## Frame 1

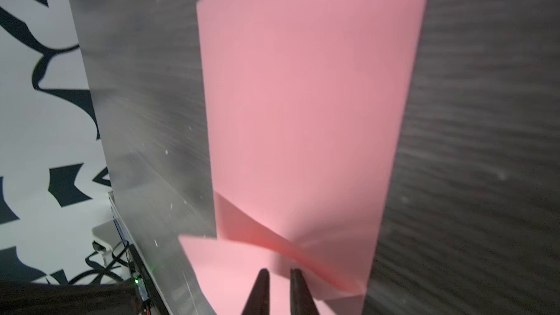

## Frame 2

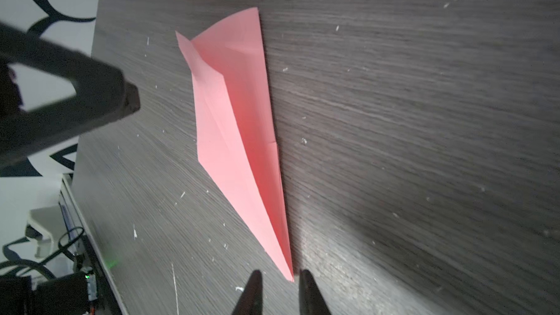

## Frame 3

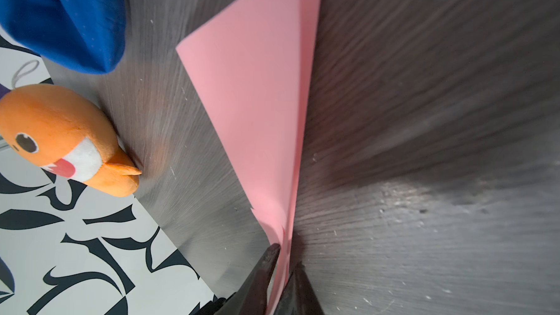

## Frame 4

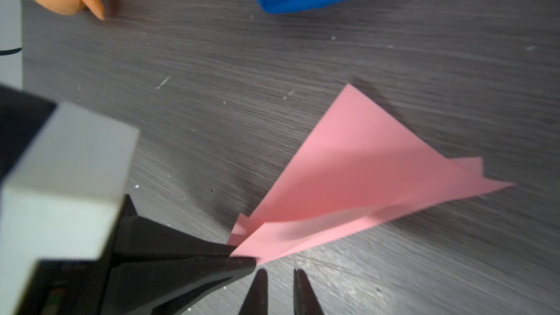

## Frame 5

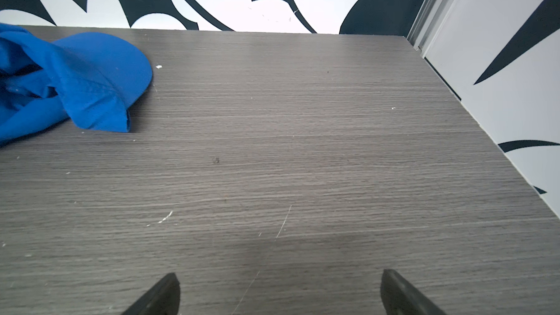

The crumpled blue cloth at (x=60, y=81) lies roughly 9in from the fingertips.
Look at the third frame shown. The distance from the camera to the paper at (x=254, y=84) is 4in.
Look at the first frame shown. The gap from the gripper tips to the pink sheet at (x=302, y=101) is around 3in.
